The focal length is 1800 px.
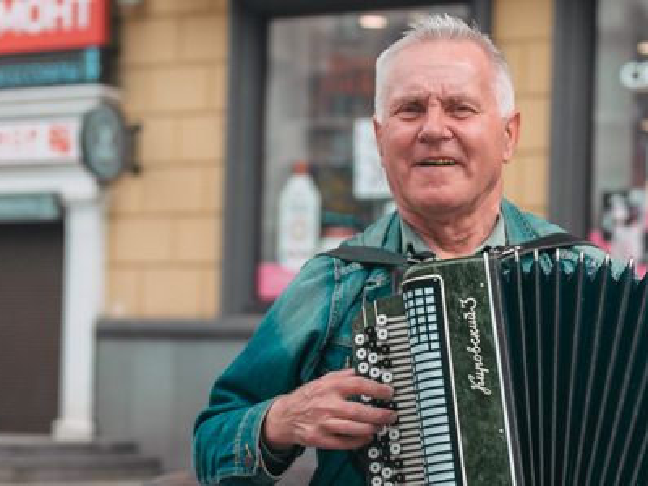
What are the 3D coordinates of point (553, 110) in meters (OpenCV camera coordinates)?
(1.55, -0.89, 12.16)

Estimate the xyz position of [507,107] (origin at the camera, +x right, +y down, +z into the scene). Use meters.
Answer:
(0.31, -0.23, 3.06)

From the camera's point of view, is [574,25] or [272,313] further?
[574,25]

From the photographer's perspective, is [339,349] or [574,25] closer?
[339,349]

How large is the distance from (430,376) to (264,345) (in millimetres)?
476

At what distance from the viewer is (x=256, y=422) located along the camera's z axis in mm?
2983

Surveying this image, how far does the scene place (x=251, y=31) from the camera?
13.5 m

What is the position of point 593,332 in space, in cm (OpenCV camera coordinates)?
(41, 14, 272)

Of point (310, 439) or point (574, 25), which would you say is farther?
point (574, 25)

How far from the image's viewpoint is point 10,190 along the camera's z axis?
1411cm

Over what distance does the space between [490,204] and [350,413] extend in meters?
0.55

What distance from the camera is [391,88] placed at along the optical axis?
3006 mm

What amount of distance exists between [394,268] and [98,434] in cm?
1110

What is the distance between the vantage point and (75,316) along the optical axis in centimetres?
1397

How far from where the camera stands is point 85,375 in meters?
13.9

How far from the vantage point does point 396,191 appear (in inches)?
119

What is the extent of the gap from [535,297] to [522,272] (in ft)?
0.15

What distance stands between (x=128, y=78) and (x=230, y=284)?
1.82 meters

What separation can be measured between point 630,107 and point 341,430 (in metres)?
9.61

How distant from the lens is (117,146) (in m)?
13.6

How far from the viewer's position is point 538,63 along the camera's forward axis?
1228cm
